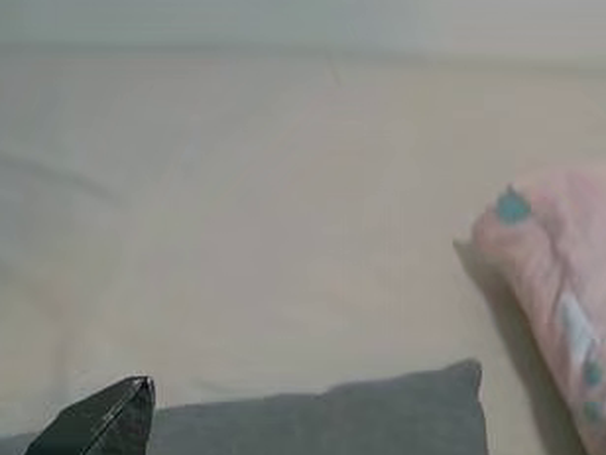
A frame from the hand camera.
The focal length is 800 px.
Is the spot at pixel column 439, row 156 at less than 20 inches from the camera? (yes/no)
No.
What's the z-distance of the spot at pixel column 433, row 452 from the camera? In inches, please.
Around 16.2 inches.
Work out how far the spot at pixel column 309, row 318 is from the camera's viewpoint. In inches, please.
Approximately 24.5 inches.
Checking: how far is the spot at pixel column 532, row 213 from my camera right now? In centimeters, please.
It's 57.8 centimeters away.
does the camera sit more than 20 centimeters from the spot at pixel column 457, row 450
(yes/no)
Yes.
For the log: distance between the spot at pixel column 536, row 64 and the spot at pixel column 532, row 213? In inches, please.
~15.5 inches
